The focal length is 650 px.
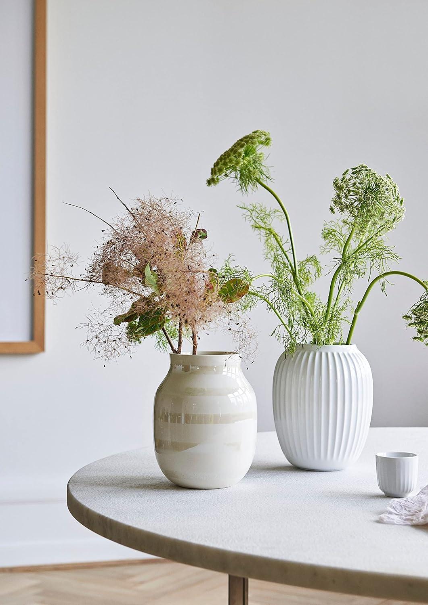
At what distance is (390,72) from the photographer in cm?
278

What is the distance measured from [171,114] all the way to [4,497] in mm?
1605

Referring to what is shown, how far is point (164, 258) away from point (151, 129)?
1.69 m

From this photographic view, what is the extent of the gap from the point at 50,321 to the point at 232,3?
1.48m

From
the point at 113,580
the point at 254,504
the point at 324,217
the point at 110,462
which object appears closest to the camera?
the point at 254,504

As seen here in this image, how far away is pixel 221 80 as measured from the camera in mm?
2625

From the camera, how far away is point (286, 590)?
2.23 metres

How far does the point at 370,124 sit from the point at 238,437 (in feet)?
6.84

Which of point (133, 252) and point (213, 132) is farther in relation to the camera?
point (213, 132)

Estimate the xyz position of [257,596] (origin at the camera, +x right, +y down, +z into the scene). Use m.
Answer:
(0.14, 0.99, 2.17)

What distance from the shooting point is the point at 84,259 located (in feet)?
8.23

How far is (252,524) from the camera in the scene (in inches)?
34.5

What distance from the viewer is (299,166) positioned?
2684 millimetres

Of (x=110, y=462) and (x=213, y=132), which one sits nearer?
(x=110, y=462)

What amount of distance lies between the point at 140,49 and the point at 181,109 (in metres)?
0.28

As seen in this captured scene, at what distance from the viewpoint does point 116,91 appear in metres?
2.53

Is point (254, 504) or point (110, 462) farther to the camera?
point (110, 462)

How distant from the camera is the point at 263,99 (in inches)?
105

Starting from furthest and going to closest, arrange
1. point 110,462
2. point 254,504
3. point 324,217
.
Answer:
point 324,217 > point 110,462 > point 254,504

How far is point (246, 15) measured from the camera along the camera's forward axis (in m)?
2.64

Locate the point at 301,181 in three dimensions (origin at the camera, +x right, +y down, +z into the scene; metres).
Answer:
(0.37, -0.50, 2.69)

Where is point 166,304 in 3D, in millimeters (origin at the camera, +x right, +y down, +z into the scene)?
(-75, 3, 1008)

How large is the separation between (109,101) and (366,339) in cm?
143
